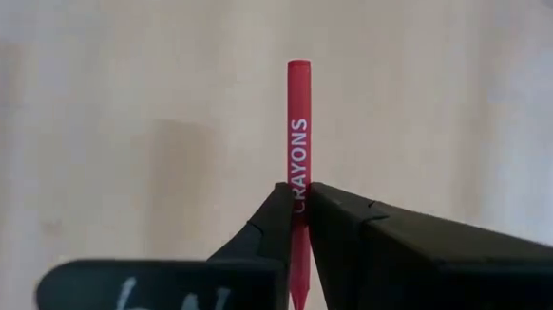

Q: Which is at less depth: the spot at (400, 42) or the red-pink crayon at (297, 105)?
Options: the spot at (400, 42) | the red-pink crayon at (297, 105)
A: the red-pink crayon at (297, 105)
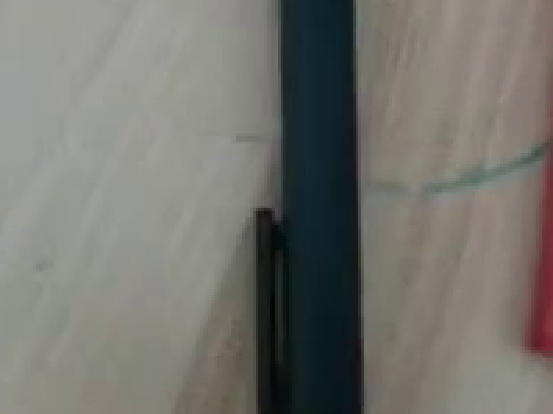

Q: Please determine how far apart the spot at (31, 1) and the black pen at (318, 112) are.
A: 4cm.
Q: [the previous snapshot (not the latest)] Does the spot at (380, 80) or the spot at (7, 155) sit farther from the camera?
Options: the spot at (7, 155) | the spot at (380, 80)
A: the spot at (380, 80)
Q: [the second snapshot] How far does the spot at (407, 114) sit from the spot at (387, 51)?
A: 1cm.
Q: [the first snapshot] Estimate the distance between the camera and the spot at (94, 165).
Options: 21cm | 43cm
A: 21cm
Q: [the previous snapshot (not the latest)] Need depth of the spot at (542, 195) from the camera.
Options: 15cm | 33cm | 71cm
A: 33cm
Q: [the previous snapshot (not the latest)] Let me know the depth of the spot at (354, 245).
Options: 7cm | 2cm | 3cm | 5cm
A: 7cm
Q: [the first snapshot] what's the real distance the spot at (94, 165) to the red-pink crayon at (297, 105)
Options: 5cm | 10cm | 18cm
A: 18cm
